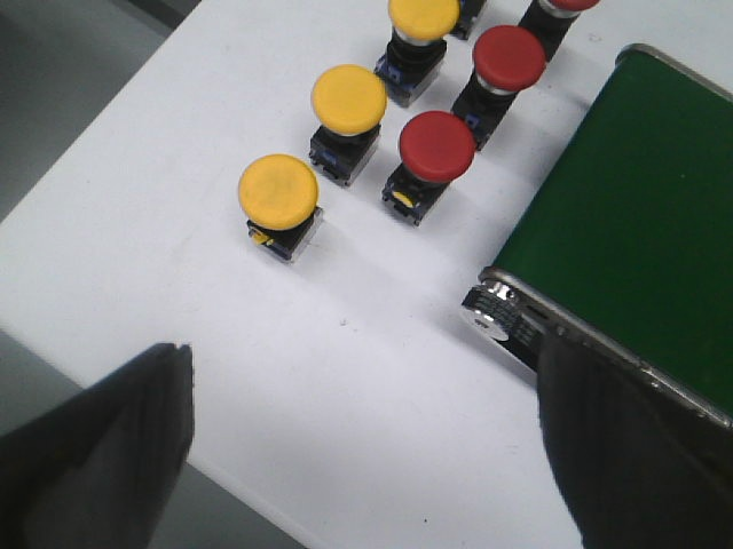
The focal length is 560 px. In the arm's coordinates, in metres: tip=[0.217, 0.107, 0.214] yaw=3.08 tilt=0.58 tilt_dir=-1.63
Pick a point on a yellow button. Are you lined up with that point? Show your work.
Yellow button: at (278, 185)
Going straight down, the gripper lands at: (352, 390)
Error right in the image ≈ -0.040 m
Error up in the image ≈ 0.096 m
Image right, in the arm's axes = (cos(yaw), sin(yaw)) = (cos(3.08), sin(3.08)) = (-0.998, 0.062)
Image up, in the arm's axes = (-sin(yaw), cos(yaw)) = (-0.062, -0.998)
Move = error right · image right + error up · image up = -0.040 · (-0.998, 0.062) + 0.096 · (-0.062, -0.998) = (0.034, -0.098) m
Target = tip + move = (0.217, 0.107) + (0.034, -0.098) = (0.251, 0.009) m
Distance to move = √(0.034² + (-0.098)²) = 0.104 m
Lined up (within 0.02 m)? 0.104 ≥ 0.02, so no
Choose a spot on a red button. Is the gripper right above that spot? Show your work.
Red button: at (436, 142)
Going straight down, the gripper lands at: (352, 390)
Error right in the image ≈ 0.037 m
Error up in the image ≈ 0.124 m
Image right, in the arm's axes = (cos(yaw), sin(yaw)) = (cos(3.08), sin(3.08)) = (-0.998, 0.062)
Image up, in the arm's axes = (-sin(yaw), cos(yaw)) = (-0.062, -0.998)
Move = error right · image right + error up · image up = 0.037 · (-0.998, 0.062) + 0.124 · (-0.062, -0.998) = (-0.045, -0.121) m
Target = tip + move = (0.217, 0.107) + (-0.045, -0.121) = (0.172, -0.014) m
Distance to move = √((-0.045)² + (-0.121)²) = 0.129 m
Lined up (within 0.02 m)? 0.129 ≥ 0.02, so no
